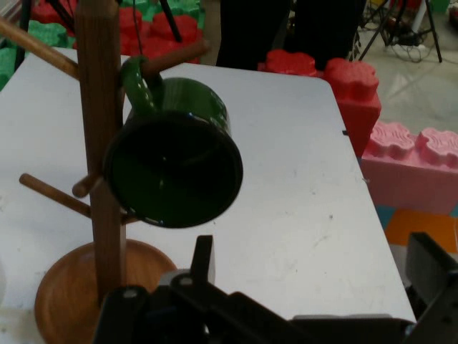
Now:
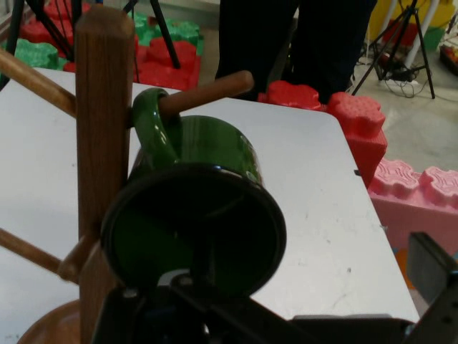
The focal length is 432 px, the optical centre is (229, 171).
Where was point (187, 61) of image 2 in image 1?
[189, 34]
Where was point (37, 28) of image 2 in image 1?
[46, 9]
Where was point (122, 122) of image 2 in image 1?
[113, 83]
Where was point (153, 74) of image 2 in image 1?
[156, 49]
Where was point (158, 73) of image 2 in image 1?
[161, 47]
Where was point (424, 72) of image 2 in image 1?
[431, 36]
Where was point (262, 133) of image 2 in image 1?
[258, 100]
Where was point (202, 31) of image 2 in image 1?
[203, 4]
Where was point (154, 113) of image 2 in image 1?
[137, 74]
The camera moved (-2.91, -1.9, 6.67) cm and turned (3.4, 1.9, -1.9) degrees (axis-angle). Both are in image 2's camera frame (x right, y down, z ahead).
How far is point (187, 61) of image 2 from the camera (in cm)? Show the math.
Match in image 1: (189, 34)
Lens distortion: small
With the camera's turn undone = (189, 34) rotated by (-3.4, -1.9, 1.9) degrees = (179, 60)
Disparity in x = 179 - 187 = -8 px, too small to triangulate
Depth by eye: about 109.7 cm
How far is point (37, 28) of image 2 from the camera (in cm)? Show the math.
Match in image 1: (46, 9)
Lens distortion: small
With the camera's turn undone = (46, 9) rotated by (-3.4, -1.9, 1.9) degrees = (38, 29)
Disparity in x = 38 - 37 = 1 px, too small to triangulate
Depth by eye: about 105.8 cm
